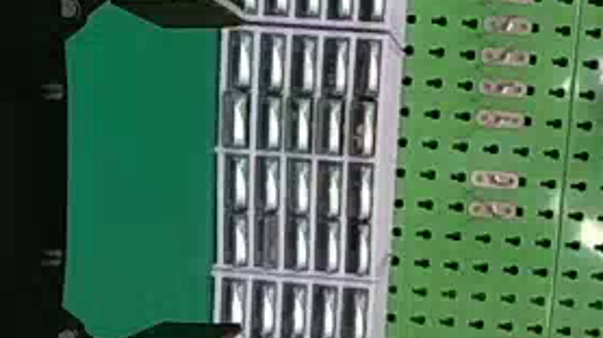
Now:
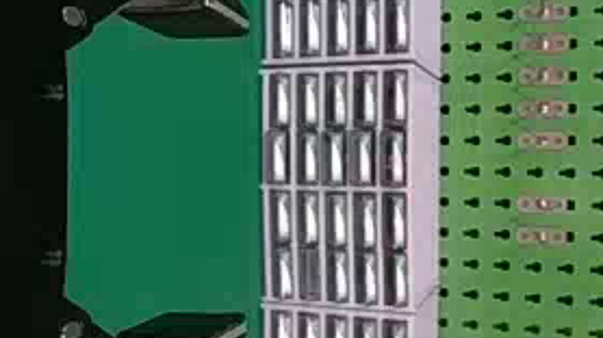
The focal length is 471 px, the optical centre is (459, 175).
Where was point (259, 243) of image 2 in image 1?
[211, 209]
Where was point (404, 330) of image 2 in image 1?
[365, 298]
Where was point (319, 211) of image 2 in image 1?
[281, 178]
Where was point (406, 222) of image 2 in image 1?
[372, 192]
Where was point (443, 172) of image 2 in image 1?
[401, 143]
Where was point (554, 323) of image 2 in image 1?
[499, 291]
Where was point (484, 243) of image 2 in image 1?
[438, 215]
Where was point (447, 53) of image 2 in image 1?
[412, 24]
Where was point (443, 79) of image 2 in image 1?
[407, 50]
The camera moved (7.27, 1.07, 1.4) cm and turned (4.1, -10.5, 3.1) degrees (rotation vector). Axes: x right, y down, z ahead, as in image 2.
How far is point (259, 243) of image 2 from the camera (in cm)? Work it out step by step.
In image 1: (211, 209)
Lens distortion: small
Without the rotation = (211, 209) rotated by (-4.1, 10.5, -3.1) degrees = (314, 250)
Parallax in x = 314 - 259 = 55 px
Pixels from centre = 314 - 459 = -145 px
Depth = (focal length * move right - pixels from centre * move ahead) / parallax = (471 * 7.27 - (-145) * 1.4) / 55 = (3424.17 - (-203)) / 55 = 3627.17 / 55 = 65.9 cm
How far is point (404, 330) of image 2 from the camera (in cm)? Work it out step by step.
In image 1: (365, 298)
Lens distortion: small
Without the rotation = (365, 298) rotated by (-4.1, 10.5, -3.1) degrees = (459, 335)
Parallax in x = 459 - 404 = 55 px
Pixels from centre = 459 - 459 = 0 px
Depth = (focal length * move right - pixels from centre * move ahead) / parallax = (471 * 7.27 - 0 * 1.4) / 55 = (3424.17 - 0) / 55 = 3424.17 / 55 = 62.3 cm
